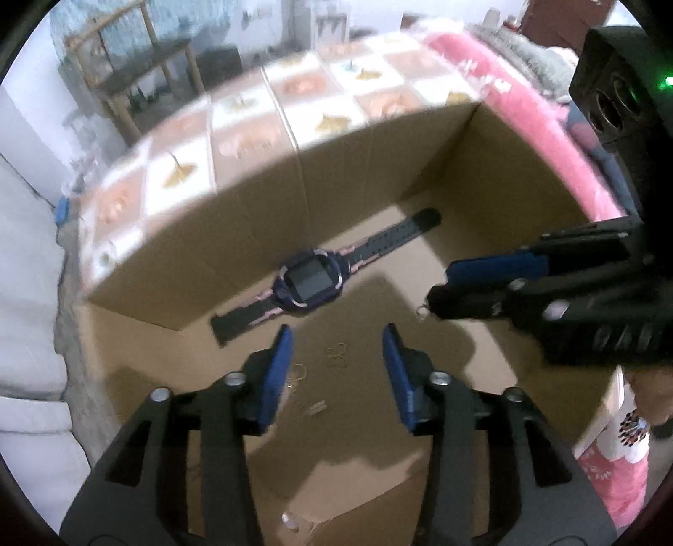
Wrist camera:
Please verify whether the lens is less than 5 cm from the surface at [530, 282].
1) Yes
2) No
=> 2
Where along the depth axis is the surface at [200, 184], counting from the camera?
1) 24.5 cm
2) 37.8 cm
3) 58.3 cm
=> 1
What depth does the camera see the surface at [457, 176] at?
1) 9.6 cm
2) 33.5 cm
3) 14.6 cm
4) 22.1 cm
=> 4
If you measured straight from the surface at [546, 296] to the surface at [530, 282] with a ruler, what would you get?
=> 1.6 cm
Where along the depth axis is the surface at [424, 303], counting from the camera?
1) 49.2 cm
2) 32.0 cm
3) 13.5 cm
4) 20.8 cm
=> 4
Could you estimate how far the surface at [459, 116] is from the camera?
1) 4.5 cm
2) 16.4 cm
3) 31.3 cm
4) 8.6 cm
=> 2
